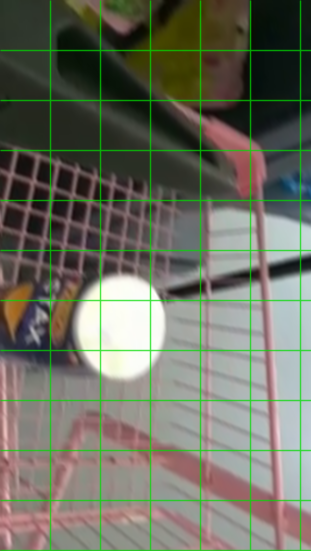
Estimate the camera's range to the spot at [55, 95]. 8.3cm.
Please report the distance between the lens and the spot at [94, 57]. 8.9cm.
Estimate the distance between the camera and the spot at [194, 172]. 11.0cm.
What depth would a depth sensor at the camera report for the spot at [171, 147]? 10.2cm.
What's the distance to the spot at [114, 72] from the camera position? 9.2cm.
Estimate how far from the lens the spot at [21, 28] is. 7.7cm.
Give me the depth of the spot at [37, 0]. 8.1cm.
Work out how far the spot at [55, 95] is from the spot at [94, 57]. 1.1cm.
